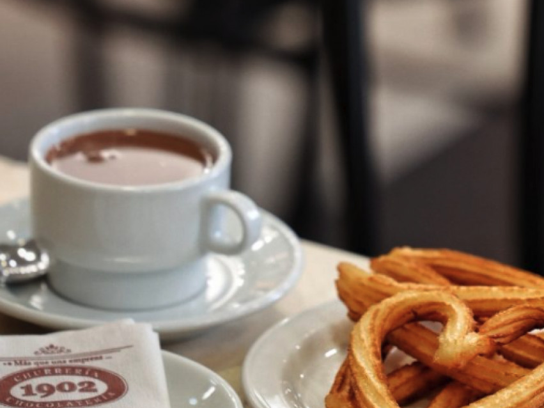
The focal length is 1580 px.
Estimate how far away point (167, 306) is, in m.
0.67
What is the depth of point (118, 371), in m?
0.57
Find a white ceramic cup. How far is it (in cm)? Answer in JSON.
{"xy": [135, 218], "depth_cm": 64.8}
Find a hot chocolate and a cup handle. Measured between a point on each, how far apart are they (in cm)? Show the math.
Hot chocolate: pixel (130, 158), depth ≈ 68.1 cm
Cup handle: pixel (243, 215), depth ≈ 65.9 cm
Difference across the image ≈ 5.6 cm
Depth difference = 68.1 − 65.9 = 2.2 cm
Total distance = √(difference across the image² + depth difference²) = √(5.6² + 2.2²) = 6.0 cm
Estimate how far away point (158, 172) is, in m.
0.67
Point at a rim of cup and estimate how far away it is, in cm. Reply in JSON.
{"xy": [132, 113], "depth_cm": 70.7}
